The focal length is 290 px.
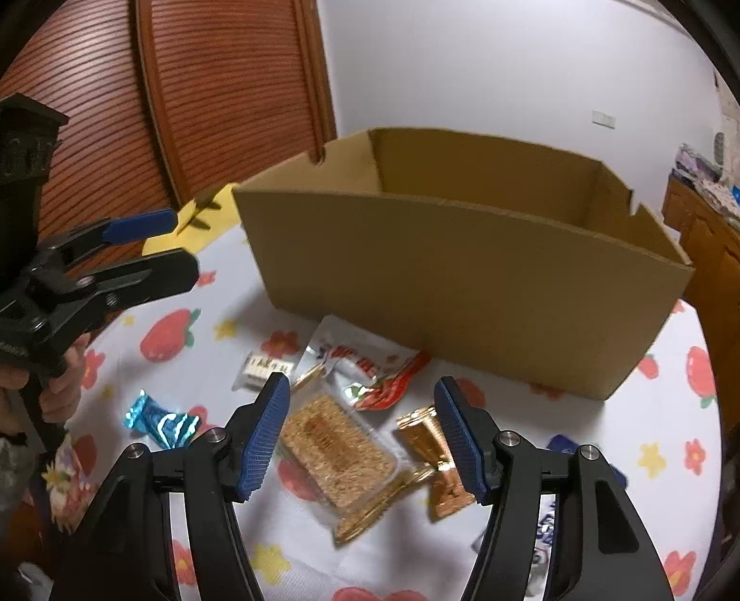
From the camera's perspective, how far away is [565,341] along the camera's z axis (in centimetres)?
14.6

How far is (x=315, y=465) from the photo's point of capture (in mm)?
141

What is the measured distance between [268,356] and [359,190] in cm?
22.7

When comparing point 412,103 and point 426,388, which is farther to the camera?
point 412,103

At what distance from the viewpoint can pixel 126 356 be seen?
0.770 ft

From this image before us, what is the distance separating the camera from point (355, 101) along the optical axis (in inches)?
71.68

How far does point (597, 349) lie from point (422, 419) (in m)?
0.12

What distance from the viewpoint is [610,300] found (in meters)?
0.12

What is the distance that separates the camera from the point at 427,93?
62.47 inches

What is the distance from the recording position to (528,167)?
0.28 m

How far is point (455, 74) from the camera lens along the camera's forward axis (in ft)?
4.64

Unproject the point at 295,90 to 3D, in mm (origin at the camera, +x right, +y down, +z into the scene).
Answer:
(-290, -842, 921)

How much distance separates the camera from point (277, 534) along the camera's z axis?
12.2 cm

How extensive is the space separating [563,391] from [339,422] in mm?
161

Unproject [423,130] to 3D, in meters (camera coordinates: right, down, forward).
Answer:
(0.067, -0.209, 0.314)

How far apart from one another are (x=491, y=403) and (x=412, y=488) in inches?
3.06

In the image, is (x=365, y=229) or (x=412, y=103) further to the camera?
(x=412, y=103)

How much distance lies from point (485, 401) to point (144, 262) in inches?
8.16

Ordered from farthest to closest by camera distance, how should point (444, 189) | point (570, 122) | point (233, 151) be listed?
point (570, 122), point (233, 151), point (444, 189)

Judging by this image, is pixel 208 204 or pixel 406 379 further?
pixel 208 204

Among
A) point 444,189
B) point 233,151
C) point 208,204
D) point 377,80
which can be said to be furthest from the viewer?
point 377,80

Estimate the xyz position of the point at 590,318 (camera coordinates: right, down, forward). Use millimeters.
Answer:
(122, 10, 128)

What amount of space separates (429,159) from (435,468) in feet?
1.10
